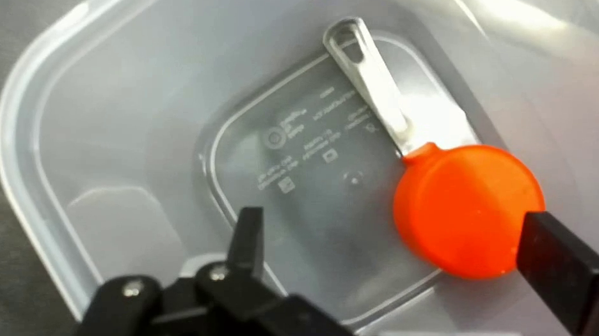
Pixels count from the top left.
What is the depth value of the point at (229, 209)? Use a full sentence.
In camera coordinates, the point at (229, 209) has a depth of 218 mm.
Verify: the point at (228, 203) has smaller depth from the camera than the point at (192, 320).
Nope.
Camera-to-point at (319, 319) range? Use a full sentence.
Looking through the camera, the point at (319, 319) is about 89 mm away.
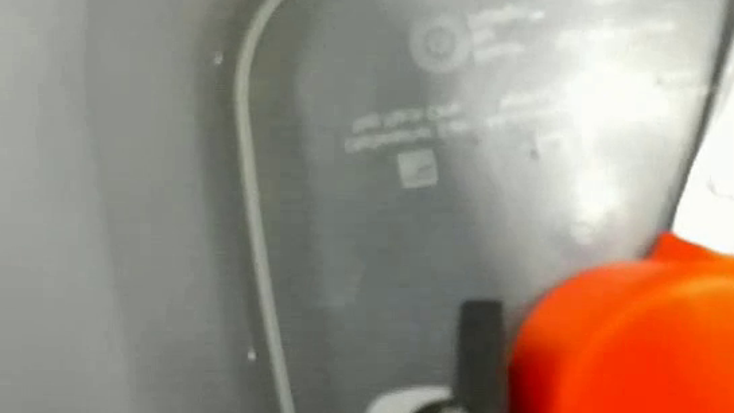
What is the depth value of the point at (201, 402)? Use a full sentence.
In camera coordinates, the point at (201, 402) has a depth of 178 mm.
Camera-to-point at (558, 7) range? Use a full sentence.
Looking through the camera, the point at (558, 7) is about 182 mm away.
